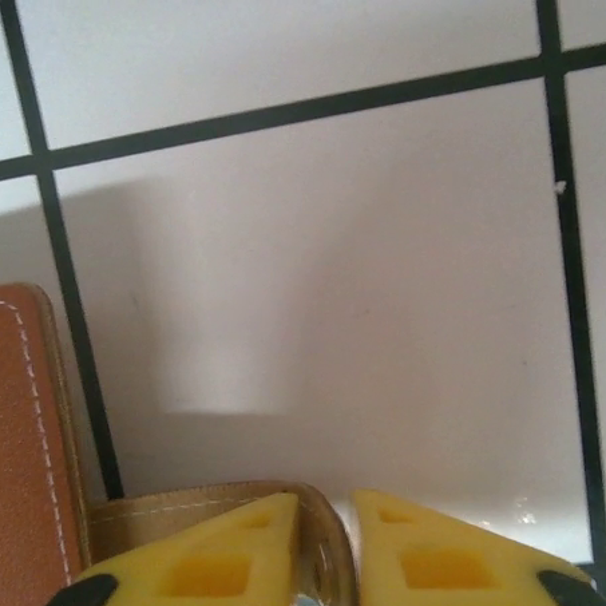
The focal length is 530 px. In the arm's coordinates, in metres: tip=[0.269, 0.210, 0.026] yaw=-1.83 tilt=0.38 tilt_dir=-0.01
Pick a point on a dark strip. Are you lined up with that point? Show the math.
Dark strip: at (11, 23)
Spot straight below the gripper: (331, 485)
Offset right in the image ≈ -0.060 m
Offset up in the image ≈ 0.093 m
Image right, in the arm's axes = (cos(yaw), sin(yaw)) = (cos(-1.83), sin(-1.83)) = (-0.256, -0.967)
Image up, in the arm's axes = (-sin(yaw), cos(yaw)) = (0.967, -0.256)
Move = offset right × image right + offset up × image up = -0.060 × (-0.256, -0.967) + 0.093 × (0.967, -0.256) = (0.105, 0.034) m
Goal = tip + move = (0.269, 0.210) + (0.105, 0.034) = (0.374, 0.244) m
Distance to move = √(0.105² + 0.034²) = 0.110 m
Lined up (within 0.02 m)? 0.110 ≥ 0.02, so no
